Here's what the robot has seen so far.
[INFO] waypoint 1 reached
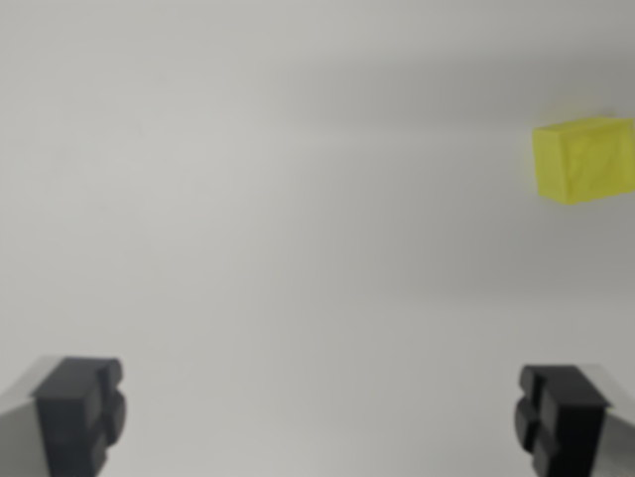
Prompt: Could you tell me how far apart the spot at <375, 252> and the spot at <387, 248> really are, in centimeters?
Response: approx. 1.1 cm

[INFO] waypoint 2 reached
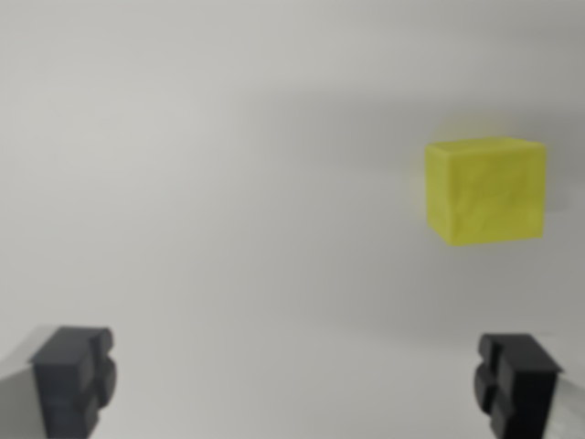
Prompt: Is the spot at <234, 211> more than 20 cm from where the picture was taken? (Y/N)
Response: Y

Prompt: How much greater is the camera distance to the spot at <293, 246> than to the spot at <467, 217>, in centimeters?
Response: approx. 6.2 cm

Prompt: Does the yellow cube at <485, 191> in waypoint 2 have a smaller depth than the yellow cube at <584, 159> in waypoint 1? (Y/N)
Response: Y

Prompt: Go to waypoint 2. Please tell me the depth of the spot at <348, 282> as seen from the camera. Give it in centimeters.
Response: approx. 33.6 cm

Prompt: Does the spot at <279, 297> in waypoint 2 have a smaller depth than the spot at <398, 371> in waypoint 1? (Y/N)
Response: Y

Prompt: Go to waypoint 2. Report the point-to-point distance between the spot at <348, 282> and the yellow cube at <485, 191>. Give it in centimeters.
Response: approx. 11.7 cm

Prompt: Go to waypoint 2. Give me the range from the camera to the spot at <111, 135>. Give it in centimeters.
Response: approx. 31.2 cm

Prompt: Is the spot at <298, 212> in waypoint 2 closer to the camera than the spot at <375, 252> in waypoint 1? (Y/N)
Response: Y

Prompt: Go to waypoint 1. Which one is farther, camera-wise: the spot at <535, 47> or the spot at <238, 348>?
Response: the spot at <238, 348>

